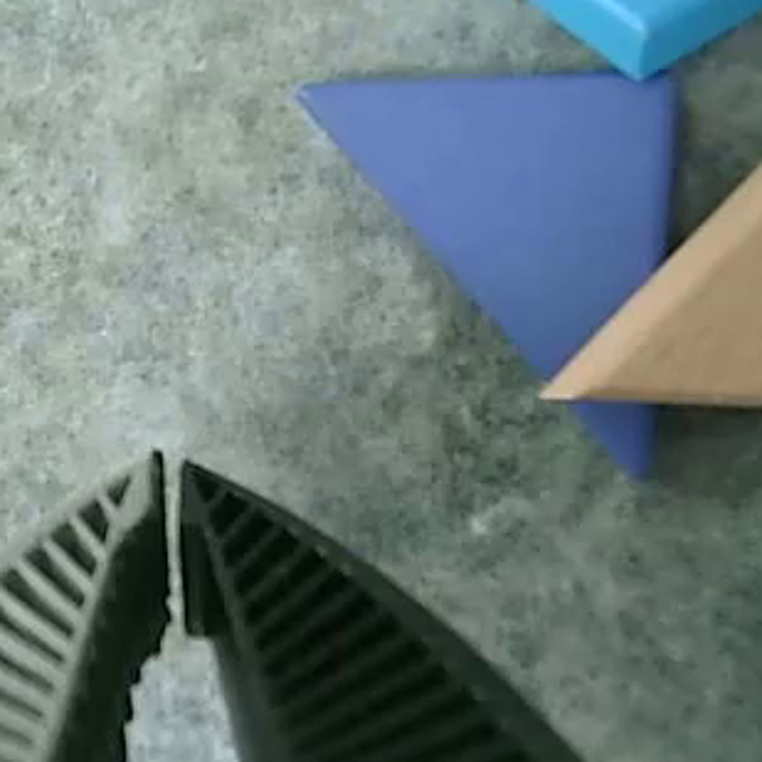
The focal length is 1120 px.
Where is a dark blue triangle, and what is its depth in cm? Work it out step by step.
Location: (524, 198)
Edge pixels: (419, 238), (606, 74)
Apparent size = √((606 - 419)² + (238 - 74)²) = 249 px
Physical size ≈ 2.7 cm
Distance = focal length × physical size / apparent size = 1120 × 2.7 / 249 = 12.1 cm
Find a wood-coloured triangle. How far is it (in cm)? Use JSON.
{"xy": [745, 282], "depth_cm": 11.5}
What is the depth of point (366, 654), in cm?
9.5
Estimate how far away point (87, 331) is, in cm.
14.5
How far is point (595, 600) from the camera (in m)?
0.127
